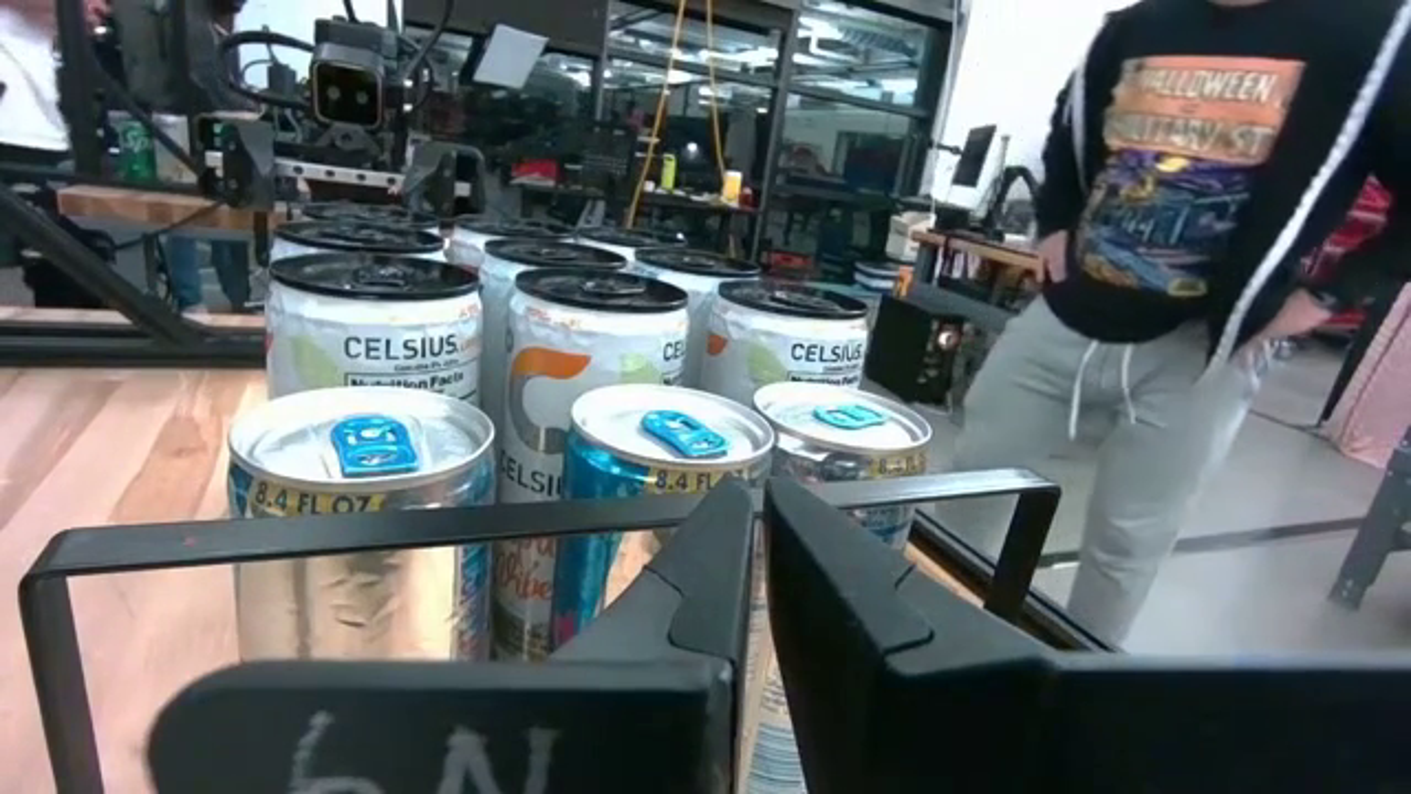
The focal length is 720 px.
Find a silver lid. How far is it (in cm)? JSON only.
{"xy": [609, 409], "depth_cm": 18.9}
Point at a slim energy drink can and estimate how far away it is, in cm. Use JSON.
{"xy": [596, 320], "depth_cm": 20.2}
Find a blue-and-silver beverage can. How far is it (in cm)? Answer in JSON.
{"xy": [360, 448], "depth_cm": 15.5}
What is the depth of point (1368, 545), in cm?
235.7
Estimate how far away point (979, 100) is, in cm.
426.4
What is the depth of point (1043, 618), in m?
0.418
